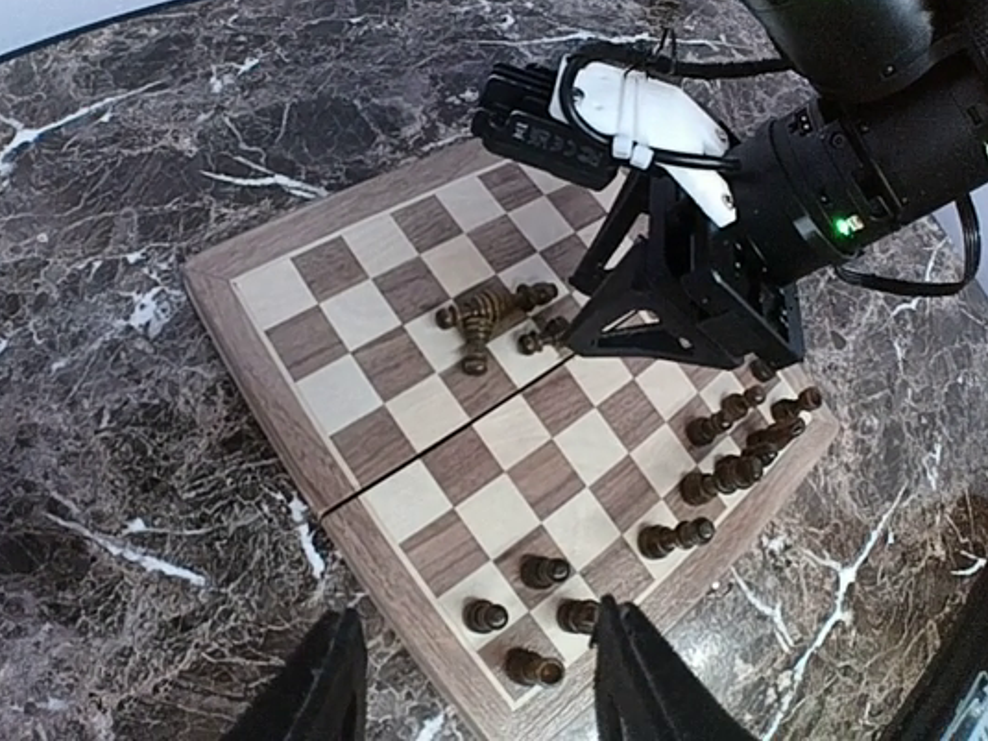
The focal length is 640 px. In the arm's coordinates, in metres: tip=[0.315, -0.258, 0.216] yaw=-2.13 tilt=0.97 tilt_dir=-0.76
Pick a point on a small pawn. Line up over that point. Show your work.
Small pawn: pixel (542, 573)
Going straight down, the gripper lands at: (356, 631)
Offset right in the picture ≈ 0.077 m
Offset up in the picture ≈ 0.026 m
Picture right, in the arm's axes = (cos(yaw), sin(yaw)) = (cos(-2.13), sin(-2.13)) = (-0.531, -0.848)
Picture up, in the arm's axes = (-sin(yaw), cos(yaw)) = (0.848, -0.531)
Move = offset right × picture right + offset up × picture up = 0.077 × (-0.531, -0.848) + 0.026 × (0.848, -0.531) = (-0.019, -0.079) m
Target = tip + move = (0.315, -0.258) + (-0.019, -0.079) = (0.296, -0.337) m
Distance to move = √((-0.019)² + (-0.079)²) = 0.081 m
Lined up to begin with (within 0.02 m)? 0.081 ≥ 0.02, so no
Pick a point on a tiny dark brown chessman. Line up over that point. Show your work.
Tiny dark brown chessman: pixel (525, 666)
Going straight down, the gripper lands at: (356, 631)
Offset right in the picture ≈ 0.068 m
Offset up in the picture ≈ -0.015 m
Picture right, in the arm's axes = (cos(yaw), sin(yaw)) = (cos(-2.13), sin(-2.13)) = (-0.531, -0.848)
Picture up, in the arm's axes = (-sin(yaw), cos(yaw)) = (0.848, -0.531)
Move = offset right × picture right + offset up × picture up = 0.068 × (-0.531, -0.848) + (-0.015) × (0.848, -0.531) = (-0.049, -0.050) m
Target = tip + move = (0.315, -0.258) + (-0.049, -0.050) = (0.266, -0.308) m
Distance to move = √((-0.049)² + (-0.050)²) = 0.070 m
Lined up to begin with (within 0.02 m)? 0.070 ≥ 0.02, so no
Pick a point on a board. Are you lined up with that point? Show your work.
Board: pixel (438, 473)
Going straight down, the gripper lands at: (356, 631)
Offset right in the picture ≈ 0.032 m
Offset up in the picture ≈ 0.073 m
Picture right, in the arm's axes = (cos(yaw), sin(yaw)) = (cos(-2.13), sin(-2.13)) = (-0.531, -0.848)
Picture up, in the arm's axes = (-sin(yaw), cos(yaw)) = (0.848, -0.531)
Move = offset right × picture right + offset up × picture up = 0.032 × (-0.531, -0.848) + 0.073 × (0.848, -0.531) = (0.045, -0.066) m
Target = tip + move = (0.315, -0.258) + (0.045, -0.066) = (0.360, -0.324) m
Distance to move = √(0.045² + (-0.066)²) = 0.080 m
Lined up (within 0.02 m)? 0.080 ≥ 0.02, so no
